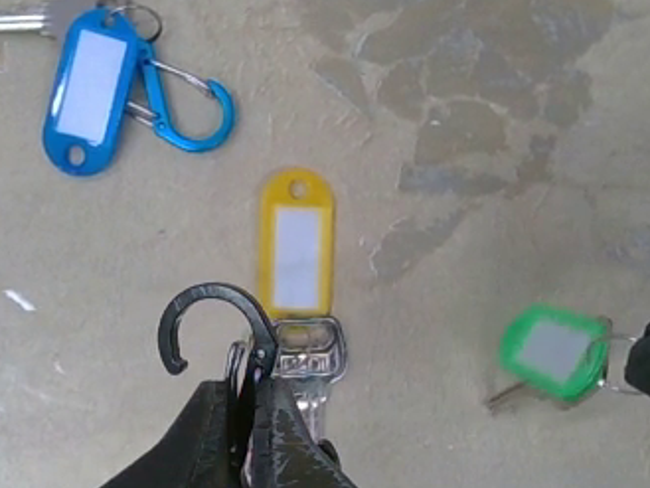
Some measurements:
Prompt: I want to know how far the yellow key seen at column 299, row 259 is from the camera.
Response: about 0.229 metres

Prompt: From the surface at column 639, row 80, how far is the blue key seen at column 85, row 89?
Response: about 0.172 metres

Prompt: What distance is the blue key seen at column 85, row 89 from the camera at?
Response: about 0.220 metres

